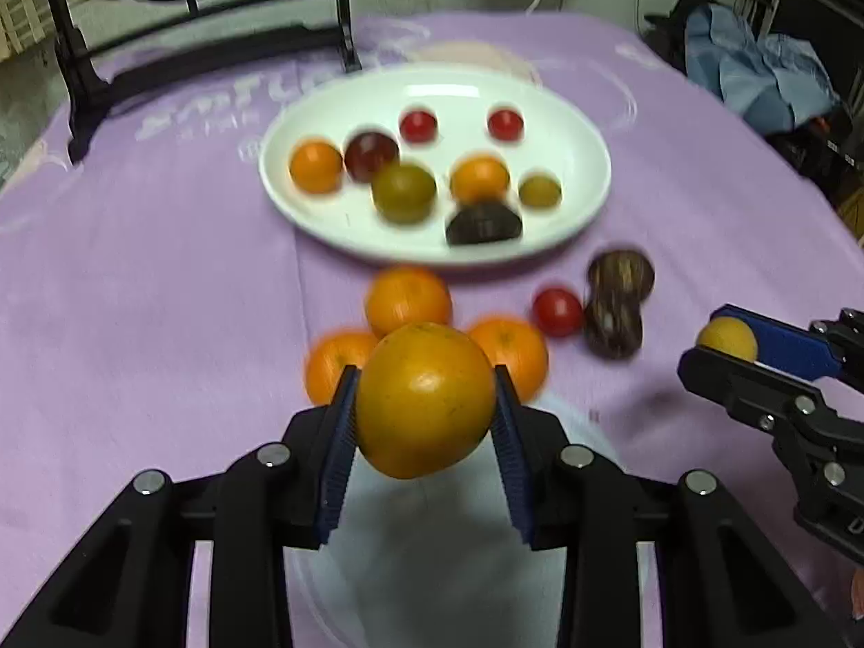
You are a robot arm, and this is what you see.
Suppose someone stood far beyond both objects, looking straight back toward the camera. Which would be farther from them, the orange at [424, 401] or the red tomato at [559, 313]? the orange
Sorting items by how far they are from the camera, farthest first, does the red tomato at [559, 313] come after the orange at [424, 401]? no
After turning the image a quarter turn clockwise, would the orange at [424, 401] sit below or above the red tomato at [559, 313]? above
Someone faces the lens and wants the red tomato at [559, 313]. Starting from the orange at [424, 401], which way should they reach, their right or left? left
